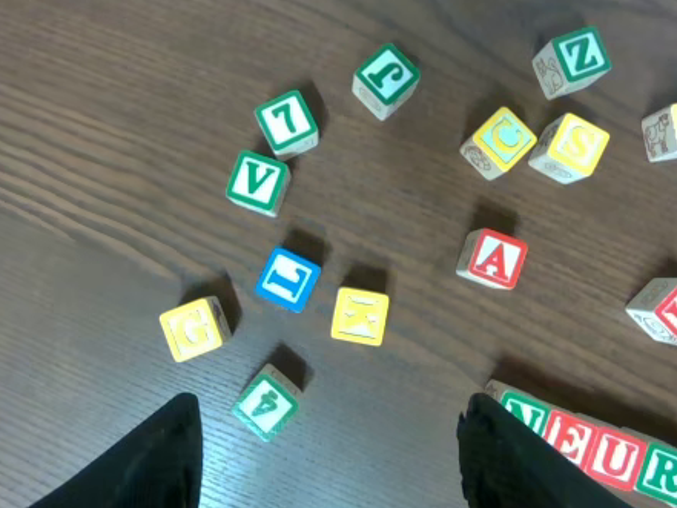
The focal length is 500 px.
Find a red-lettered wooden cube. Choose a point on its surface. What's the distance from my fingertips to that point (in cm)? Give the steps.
Where the fingertips would meet: at (322, 422), depth ≈ 9.5 cm
Red-lettered wooden cube: at (493, 254), depth ≈ 29.6 cm
Ahead = object depth - fingertip depth = 29.6 - 9.5 = 20.1 cm
Right of the fingertips ≈ 9.9 cm
Down from the fingertips ≈ -2.9 cm
Total distance = √(ahead² + right² + down²) = √(20.1² + 9.9² + (-2.9)²) = 22.6 cm
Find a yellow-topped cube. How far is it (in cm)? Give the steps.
Pixel: (571, 146)
Edge pixels: (553, 179), (585, 119)
Apparent size = √((585 - 553)² + (179 - 119)²) = 68 px
Physical size ≈ 4.0 cm
Depth = focal length · physical size / apparent size = 500 · 4.0 / 68 = 29.4 cm
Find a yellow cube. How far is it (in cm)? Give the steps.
Pixel: (356, 324)
Edge pixels: (355, 341), (365, 290)
Apparent size = √((365 - 355)² + (341 - 290)²) = 52 px
Physical size ≈ 3.1 cm
Depth = focal length · physical size / apparent size = 500 · 3.1 / 52 = 29.8 cm
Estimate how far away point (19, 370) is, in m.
0.32
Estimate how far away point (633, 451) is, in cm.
28.8
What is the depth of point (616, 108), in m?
0.33
